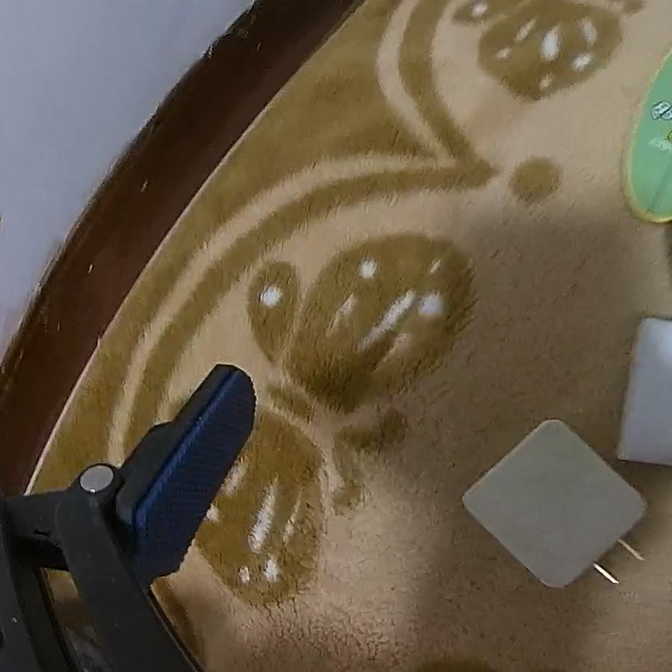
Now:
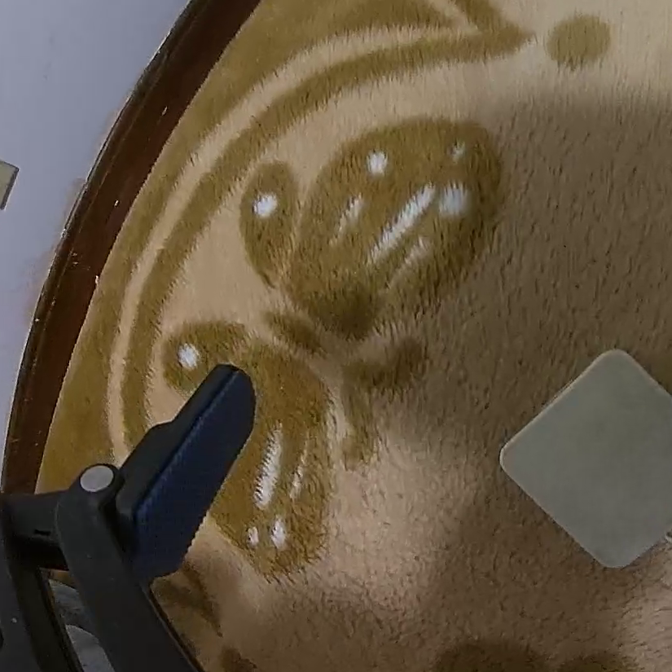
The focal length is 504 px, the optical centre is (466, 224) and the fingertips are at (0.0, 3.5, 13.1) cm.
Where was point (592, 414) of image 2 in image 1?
[535, 468]
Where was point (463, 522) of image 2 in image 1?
[431, 557]
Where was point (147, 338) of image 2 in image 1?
[152, 398]
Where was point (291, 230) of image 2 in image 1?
[292, 319]
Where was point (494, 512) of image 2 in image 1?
[458, 549]
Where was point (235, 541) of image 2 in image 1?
[226, 580]
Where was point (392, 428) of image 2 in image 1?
[376, 481]
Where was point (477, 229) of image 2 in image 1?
[449, 328]
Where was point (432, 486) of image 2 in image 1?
[407, 528]
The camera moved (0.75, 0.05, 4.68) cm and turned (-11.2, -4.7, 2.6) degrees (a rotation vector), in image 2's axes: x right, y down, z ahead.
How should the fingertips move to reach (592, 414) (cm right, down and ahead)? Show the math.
In image 1: (535, 468)
Lens distortion: too large to triangulate
Estimated depth: about 12.1 cm
Right of the camera: about 3.3 cm
Down from the camera: about 4.9 cm
From the fingertips = (right, down, depth) - fingertips = (3.3, 4.9, 12.1) - (0.0, 3.5, 13.1) = (3.3, 1.4, -1.0) cm
If I closed now, would that point be between the fingertips? maybe
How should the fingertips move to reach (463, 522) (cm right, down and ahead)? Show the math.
In image 1: (431, 557)
Lens distortion: too large to triangulate
Estimated depth: about 14.1 cm
Right of the camera: about -0.1 cm
Down from the camera: about 9.6 cm
From the fingertips = (right, down, depth) - fingertips = (-0.1, 9.6, 14.1) - (0.0, 3.5, 13.1) = (-0.1, 6.1, 1.0) cm
If I closed now, would that point be between the fingertips? no
